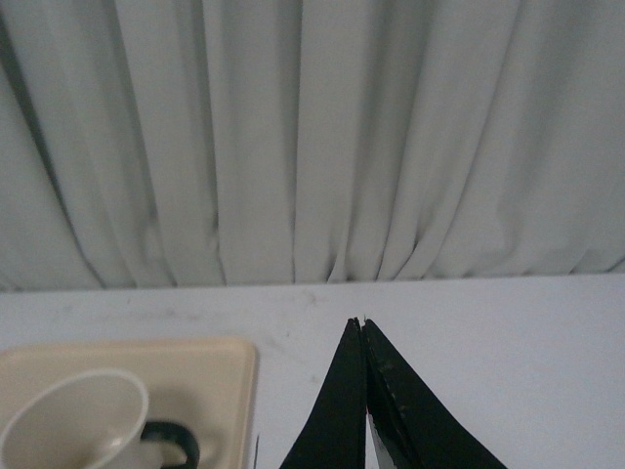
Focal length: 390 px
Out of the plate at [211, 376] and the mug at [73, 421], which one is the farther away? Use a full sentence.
Of the plate at [211, 376] and the mug at [73, 421], the more remote from the camera is the plate.
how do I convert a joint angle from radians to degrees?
Multiply the radians by 180 and divide by pi.
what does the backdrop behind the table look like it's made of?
pale draped fabric
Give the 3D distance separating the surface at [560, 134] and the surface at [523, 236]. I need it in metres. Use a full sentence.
The real-world distance between the surface at [560, 134] and the surface at [523, 236] is approximately 0.149 m.
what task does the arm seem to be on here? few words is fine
possibly handling tabletop dishes
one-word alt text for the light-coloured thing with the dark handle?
Mug
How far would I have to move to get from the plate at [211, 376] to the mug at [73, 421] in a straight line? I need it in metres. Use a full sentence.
The estimated distance from the mug at [73, 421] to the plate at [211, 376] is 0.138 m.
